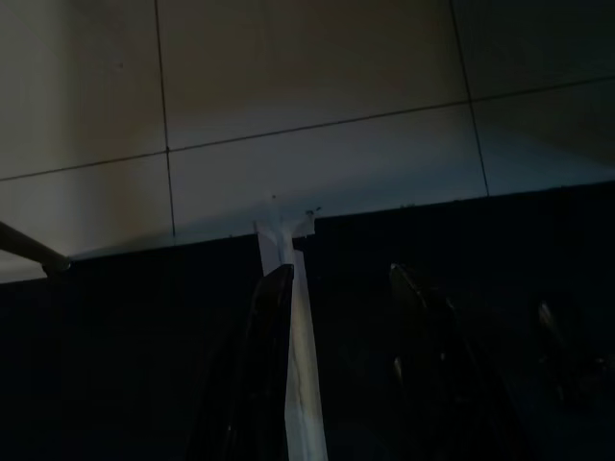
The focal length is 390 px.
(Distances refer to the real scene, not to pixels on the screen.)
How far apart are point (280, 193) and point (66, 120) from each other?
0.481 m

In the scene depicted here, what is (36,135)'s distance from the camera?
807 millimetres

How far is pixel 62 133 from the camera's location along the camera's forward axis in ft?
2.634

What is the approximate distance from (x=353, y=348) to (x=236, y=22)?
68.4 centimetres

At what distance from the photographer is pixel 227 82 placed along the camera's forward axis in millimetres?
789

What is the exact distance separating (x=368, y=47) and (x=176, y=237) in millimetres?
531

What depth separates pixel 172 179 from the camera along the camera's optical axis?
752 mm

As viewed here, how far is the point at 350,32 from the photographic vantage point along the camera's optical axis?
80.2cm

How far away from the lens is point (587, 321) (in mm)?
633

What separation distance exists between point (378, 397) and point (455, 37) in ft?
2.247

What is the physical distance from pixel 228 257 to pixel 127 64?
0.470 m

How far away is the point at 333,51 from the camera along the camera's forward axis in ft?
2.610

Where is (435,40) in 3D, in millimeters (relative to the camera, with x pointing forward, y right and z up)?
(774, 245, 370)

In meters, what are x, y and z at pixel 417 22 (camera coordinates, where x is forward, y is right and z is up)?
(0.788, 0.213, 0.413)

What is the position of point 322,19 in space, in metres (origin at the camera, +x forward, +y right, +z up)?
(0.811, 0.023, 0.431)

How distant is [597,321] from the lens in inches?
24.88

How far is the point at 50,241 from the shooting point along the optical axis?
0.747 m

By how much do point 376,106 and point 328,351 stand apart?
0.462 meters
